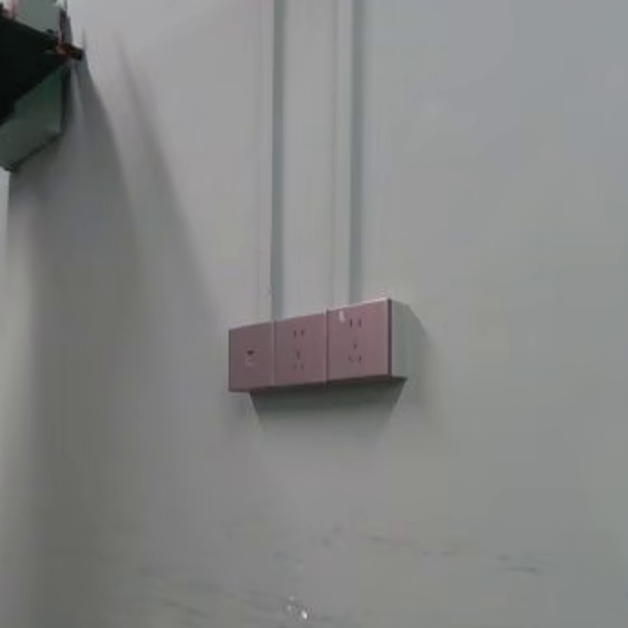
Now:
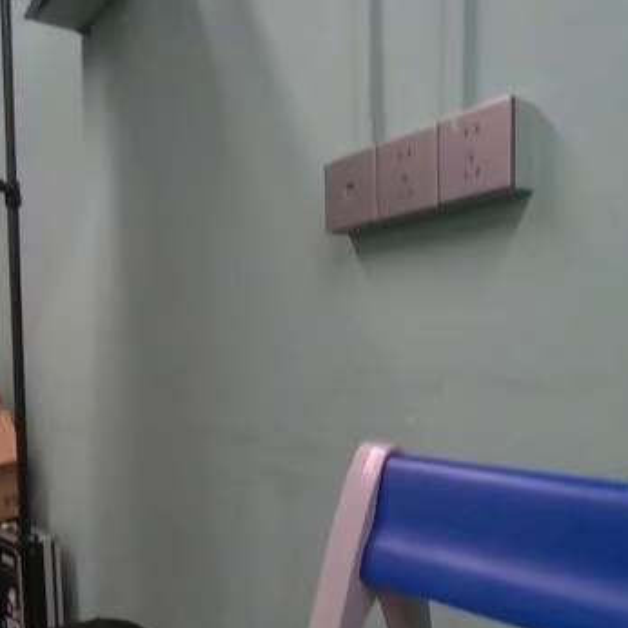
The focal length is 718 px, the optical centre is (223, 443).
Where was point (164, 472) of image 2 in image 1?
[64, 598]
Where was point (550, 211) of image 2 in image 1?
[421, 398]
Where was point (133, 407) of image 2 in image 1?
[37, 529]
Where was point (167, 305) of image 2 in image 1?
[77, 435]
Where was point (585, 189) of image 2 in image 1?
[449, 383]
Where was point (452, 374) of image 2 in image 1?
[338, 531]
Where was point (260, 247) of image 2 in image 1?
[168, 393]
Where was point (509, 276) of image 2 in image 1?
[387, 449]
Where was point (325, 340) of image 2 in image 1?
[225, 486]
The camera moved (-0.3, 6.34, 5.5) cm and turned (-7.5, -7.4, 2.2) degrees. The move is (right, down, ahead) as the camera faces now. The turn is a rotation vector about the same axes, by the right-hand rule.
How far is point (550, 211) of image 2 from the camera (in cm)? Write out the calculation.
Same point in image 1: (421, 398)
Lens distortion: small
Without the rotation = (421, 398) rotated by (7.5, 7.4, -2.2) degrees = (526, 288)
Shift in y = 288 - 211 = 77 px
Pixels from centre = 288 - 443 = -155 px
Depth = (focal length × move down - pixels from centre × move ahead) / shift = (718 × 6.34 - (-155) × 5.5) / 77 = (4552.12 - (-852.5)) / 77 = 5404.62 / 77 = 70.2 cm
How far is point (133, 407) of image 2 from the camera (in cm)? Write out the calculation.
Same point in image 1: (37, 529)
Lens distortion: small
Without the rotation = (37, 529) rotated by (7.5, 7.4, -2.2) degrees = (136, 439)
Shift in y = 439 - 407 = 32 px
Pixels from centre = 439 - 443 = -4 px
Depth = (focal length × move down - pixels from centre × move ahead) / shift = (718 × 6.34 - (-4) × 5.5) / 32 = (4552.12 - (-22)) / 32 = 4574.12 / 32 = 142.9 cm
